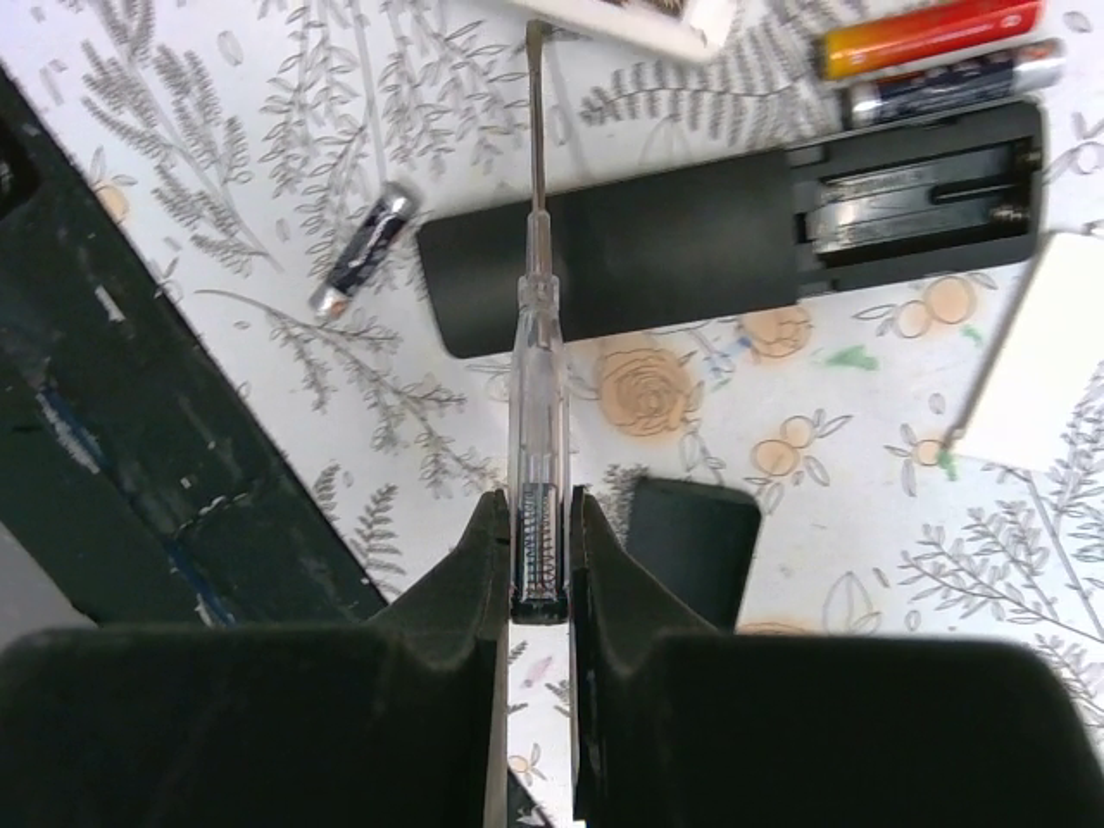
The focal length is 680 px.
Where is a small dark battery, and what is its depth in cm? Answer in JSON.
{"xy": [392, 211], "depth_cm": 17.8}
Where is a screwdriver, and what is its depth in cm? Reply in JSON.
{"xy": [539, 401], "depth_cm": 13.2}
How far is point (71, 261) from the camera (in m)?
0.21
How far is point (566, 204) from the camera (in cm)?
16.8
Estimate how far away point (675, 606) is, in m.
0.09
